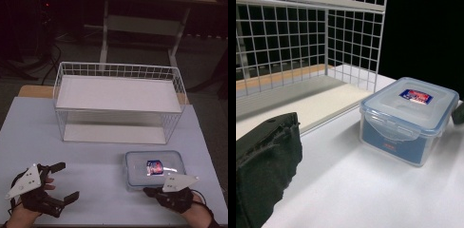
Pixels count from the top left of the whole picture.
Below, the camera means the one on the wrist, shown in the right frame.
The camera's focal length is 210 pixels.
Prompt: Quick one: depth of the surface at (351,85)?
(A) 1.107 m
(B) 0.239 m
(C) 0.514 m
Response: C

Prompt: checking depth order, the container at pixel (409,118) or the surface at (322,106) nearer the camera?
(A) the container at pixel (409,118)
(B) the surface at (322,106)
Response: A

Prompt: Guess how far the surface at (362,161) is from the lens.
(A) 0.137 m
(B) 0.295 m
(C) 0.634 m
Response: B

Prompt: Estimate how far from the lens the surface at (454,199) is.
(A) 0.240 m
(B) 0.065 m
(C) 0.125 m
(D) 0.464 m
Response: A

Prompt: What's the length of the vector from the surface at (428,163) to the container at pixel (409,118)?
(A) 0.041 m
(B) 0.080 m
Response: B

Prompt: depth of the surface at (402,109)
(A) 0.145 m
(B) 0.298 m
Response: B

Prompt: What's nearer the camera in this picture, the surface at (393,211) or the surface at (428,163)?
(A) the surface at (428,163)
(B) the surface at (393,211)
Response: B

